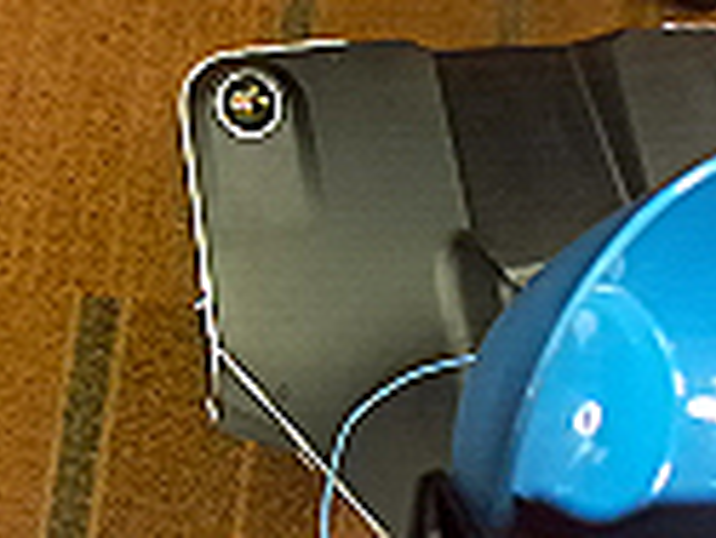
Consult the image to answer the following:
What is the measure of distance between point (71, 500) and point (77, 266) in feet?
0.967

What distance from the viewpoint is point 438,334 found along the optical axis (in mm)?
423

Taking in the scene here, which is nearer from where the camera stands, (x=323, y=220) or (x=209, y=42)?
(x=323, y=220)

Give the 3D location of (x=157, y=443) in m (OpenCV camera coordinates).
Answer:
(-0.258, 0.226, 0.675)

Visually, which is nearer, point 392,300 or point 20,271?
point 392,300

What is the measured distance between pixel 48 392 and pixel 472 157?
0.582 metres

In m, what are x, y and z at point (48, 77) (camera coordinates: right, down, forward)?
(-0.394, -0.245, 0.669)

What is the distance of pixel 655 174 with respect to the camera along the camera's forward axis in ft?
1.631

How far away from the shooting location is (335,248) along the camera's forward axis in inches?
16.69

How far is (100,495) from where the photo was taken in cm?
66.2

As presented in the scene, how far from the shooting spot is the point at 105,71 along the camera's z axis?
68.0 cm

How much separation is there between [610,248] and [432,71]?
391mm

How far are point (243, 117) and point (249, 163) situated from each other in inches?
1.44

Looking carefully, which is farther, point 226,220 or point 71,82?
point 71,82

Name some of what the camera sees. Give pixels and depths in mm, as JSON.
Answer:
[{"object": "bright blue bowl", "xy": [695, 357], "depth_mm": 178}]

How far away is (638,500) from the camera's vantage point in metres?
0.169

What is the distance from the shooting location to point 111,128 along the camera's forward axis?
2.227 feet

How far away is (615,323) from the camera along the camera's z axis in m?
0.172
